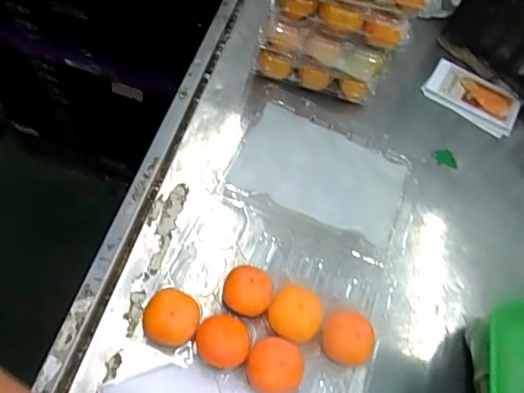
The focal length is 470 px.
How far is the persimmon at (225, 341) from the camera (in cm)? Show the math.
Endpoints: (222, 313), (222, 370)
True size ≈ 5.3 cm
Size in the image = 370 - 313 = 57 px
Depth = focal length * true size / size in the image = 470 * 5.3 / 57 = 43.7 cm
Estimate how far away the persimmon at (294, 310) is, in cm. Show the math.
Endpoints: (295, 284), (295, 343)
True size ≈ 5.8 cm
Size in the image = 343 - 284 = 59 px
Depth = focal length * true size / size in the image = 470 * 5.8 / 59 = 46.2 cm
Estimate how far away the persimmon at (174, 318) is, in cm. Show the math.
Endpoints: (170, 287), (170, 349)
True size ≈ 5.9 cm
Size in the image = 349 - 287 = 62 px
Depth = focal length * true size / size in the image = 470 * 5.9 / 62 = 44.7 cm
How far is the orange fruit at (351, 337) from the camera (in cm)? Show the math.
Endpoints: (347, 309), (347, 367)
True size ≈ 5.5 cm
Size in the image = 367 - 309 = 58 px
Depth = focal length * true size / size in the image = 470 * 5.5 / 58 = 44.6 cm
